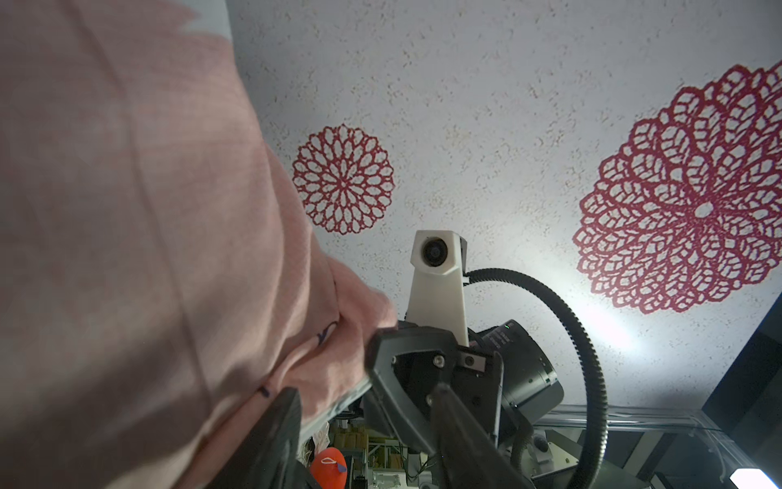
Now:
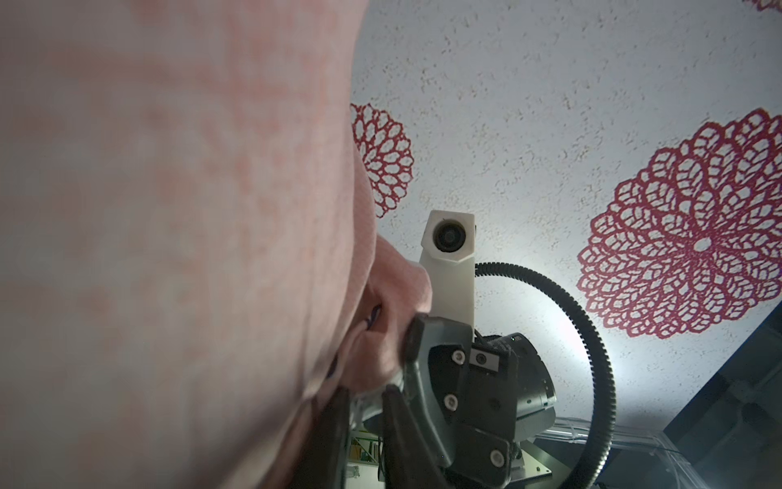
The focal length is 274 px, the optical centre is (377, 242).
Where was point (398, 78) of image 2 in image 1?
[367, 96]
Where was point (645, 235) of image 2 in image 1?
[640, 209]
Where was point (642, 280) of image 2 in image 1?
[645, 254]
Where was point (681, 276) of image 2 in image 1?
[687, 246]
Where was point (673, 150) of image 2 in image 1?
[652, 120]
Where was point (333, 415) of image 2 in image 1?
on the gripper
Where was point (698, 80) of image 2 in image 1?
[664, 48]
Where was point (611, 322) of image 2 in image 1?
[621, 301]
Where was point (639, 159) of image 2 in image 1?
[618, 134]
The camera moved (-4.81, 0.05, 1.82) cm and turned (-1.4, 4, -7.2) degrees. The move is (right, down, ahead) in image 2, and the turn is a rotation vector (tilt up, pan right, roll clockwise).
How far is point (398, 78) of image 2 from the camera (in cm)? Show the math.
Match in image 1: (367, 96)
Lens distortion: small, but non-square pixels can throw off triangulation
Depth by eye ≈ 39.3 cm
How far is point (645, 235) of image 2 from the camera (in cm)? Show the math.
Match in image 1: (640, 209)
Lens distortion: small
With the camera's turn undone = (640, 209) rotated by (1.4, -4, 7.2) degrees = (608, 235)
Shift in x = 608 − 645 = -37 px
Pixels from centre = 608 − 377 = 231 px
Depth = (focal length × move right − pixels from centre × move ahead) ÷ shift = (274 × (-4.81) − 231 × 1.82) ÷ (-37) = (-1317.94 − 420.42) ÷ (-37) = -1738.36 ÷ (-37) = 47.0 cm
